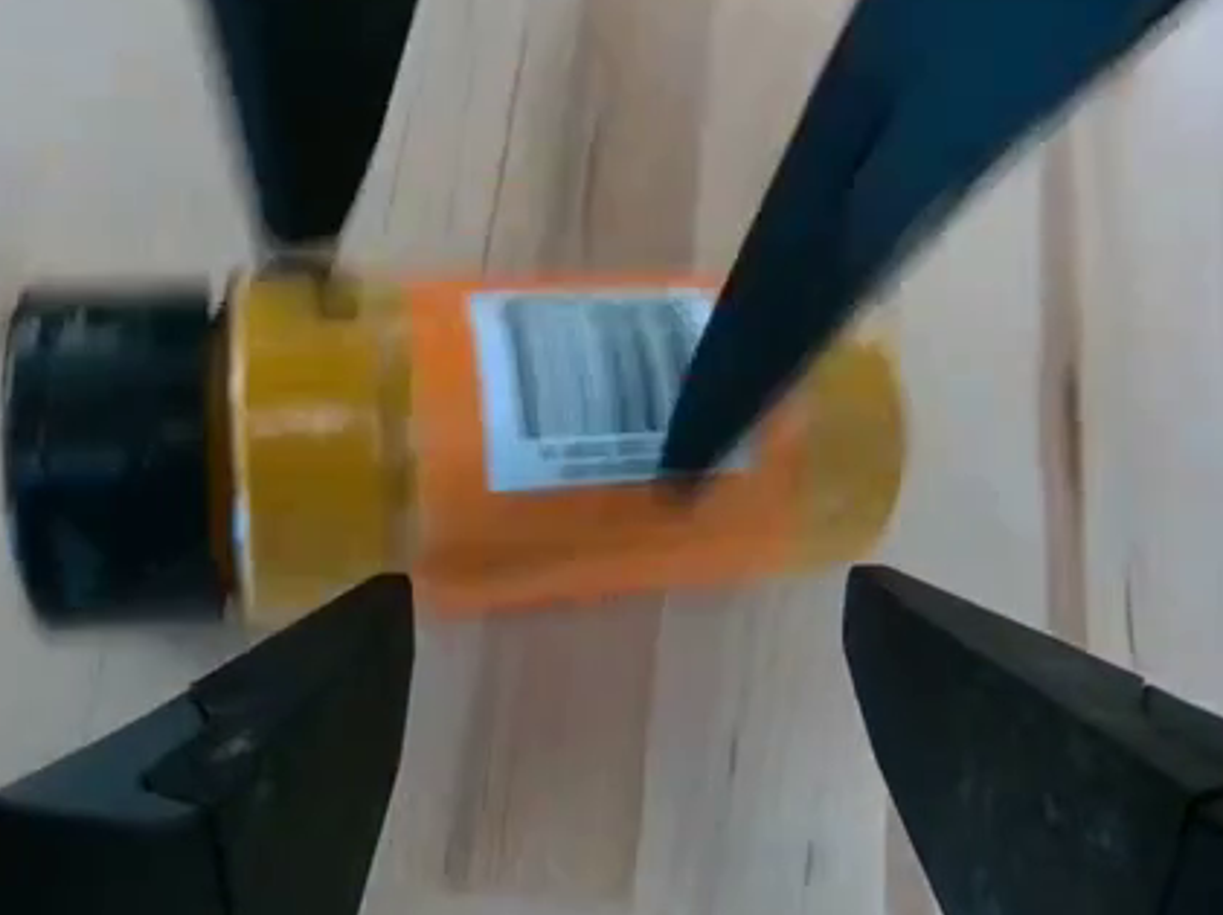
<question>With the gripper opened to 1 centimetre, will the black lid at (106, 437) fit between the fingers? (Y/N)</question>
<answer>N</answer>
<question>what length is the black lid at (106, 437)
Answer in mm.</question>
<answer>About 40 millimetres</answer>
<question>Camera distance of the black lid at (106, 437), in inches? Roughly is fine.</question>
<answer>About 4 inches</answer>
